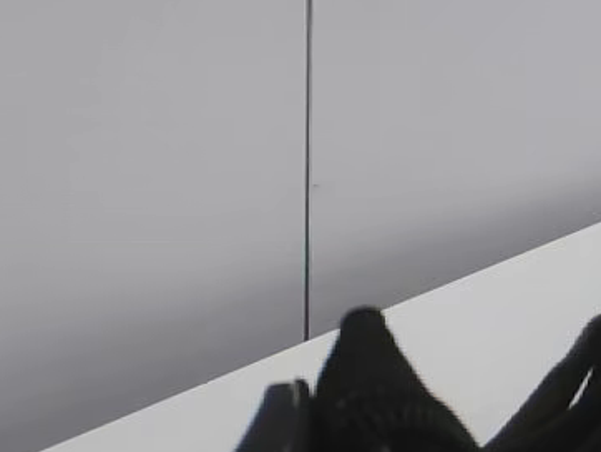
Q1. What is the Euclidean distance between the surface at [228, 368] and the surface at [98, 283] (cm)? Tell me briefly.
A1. Estimated: 15.4 centimetres.

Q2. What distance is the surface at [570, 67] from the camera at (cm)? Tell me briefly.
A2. 81.3 centimetres.

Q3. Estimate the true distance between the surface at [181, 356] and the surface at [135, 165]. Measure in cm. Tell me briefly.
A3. Roughly 17.2 centimetres.

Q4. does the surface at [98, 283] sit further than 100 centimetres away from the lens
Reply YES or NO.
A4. NO

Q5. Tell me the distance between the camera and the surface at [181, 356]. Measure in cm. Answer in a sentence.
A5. It's about 65.9 centimetres away.

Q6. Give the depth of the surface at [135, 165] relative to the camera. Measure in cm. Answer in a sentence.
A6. I'd estimate 57.2 centimetres.

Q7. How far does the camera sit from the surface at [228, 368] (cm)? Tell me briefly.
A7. Somewhere near 69.2 centimetres.

